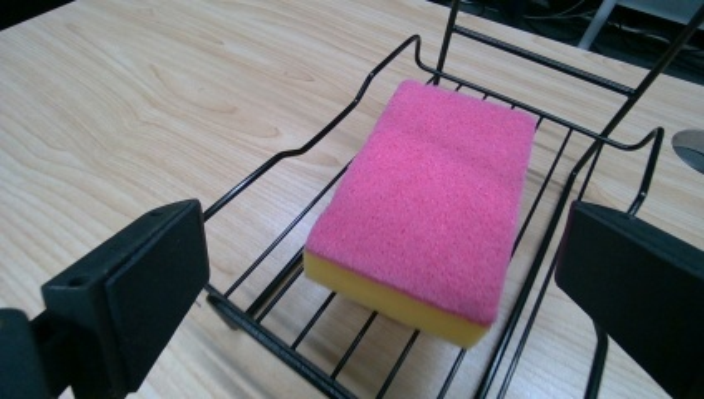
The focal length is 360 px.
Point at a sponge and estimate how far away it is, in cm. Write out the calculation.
Location: (409, 245)
Edges: (349, 171), (514, 237)
Size in pixels = √((514 − 349)² + (237 − 171)²) = 178 px
Real size ≈ 6.7 cm
Distance = focal length × real size / size in pixels = 360 × 6.7 / 178 = 13.6 cm
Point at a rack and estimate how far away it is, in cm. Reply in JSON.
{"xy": [231, 308], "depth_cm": 13.4}
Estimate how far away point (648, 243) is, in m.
0.068
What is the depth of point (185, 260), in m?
0.077
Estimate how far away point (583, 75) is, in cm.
19.1
